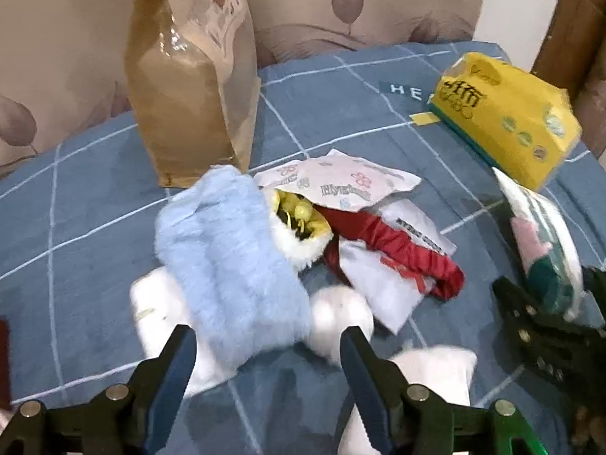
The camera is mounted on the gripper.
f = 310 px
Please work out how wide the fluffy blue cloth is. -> 2 in
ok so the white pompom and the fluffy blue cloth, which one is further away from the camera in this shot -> The white pompom
